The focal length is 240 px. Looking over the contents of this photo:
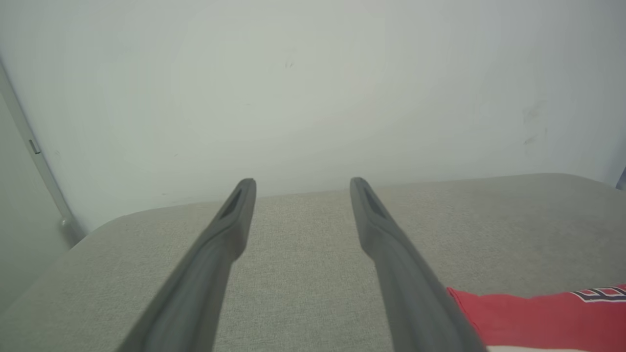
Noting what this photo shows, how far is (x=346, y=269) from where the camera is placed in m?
0.296

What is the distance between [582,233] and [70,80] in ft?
3.380

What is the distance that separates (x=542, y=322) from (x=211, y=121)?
0.676 metres

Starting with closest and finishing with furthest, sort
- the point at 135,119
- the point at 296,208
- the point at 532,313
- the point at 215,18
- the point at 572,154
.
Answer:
the point at 532,313
the point at 296,208
the point at 215,18
the point at 135,119
the point at 572,154

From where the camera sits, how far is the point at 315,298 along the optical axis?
0.856 ft

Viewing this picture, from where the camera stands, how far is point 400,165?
720 millimetres

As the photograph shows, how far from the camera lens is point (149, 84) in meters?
0.555

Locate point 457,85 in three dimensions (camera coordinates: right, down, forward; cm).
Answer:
(39.0, -22.3, 64.6)

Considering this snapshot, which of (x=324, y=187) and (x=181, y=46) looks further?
(x=324, y=187)

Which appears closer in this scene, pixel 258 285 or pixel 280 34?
pixel 258 285

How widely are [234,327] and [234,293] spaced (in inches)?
1.65

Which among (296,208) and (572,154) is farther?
(572,154)

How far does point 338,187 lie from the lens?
0.716m

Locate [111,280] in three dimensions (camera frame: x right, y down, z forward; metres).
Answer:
(-0.260, 0.146, 0.295)

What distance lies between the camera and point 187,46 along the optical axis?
53.4 cm

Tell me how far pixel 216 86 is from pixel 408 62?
0.480 metres

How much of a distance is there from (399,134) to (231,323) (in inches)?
23.84

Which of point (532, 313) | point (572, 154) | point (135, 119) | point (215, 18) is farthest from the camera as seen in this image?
point (572, 154)

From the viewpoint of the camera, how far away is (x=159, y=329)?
0.050 metres

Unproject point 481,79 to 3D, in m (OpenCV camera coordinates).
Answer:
(0.462, -0.241, 0.650)

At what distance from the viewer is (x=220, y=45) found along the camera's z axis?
542 mm

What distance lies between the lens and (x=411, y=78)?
24.57 inches
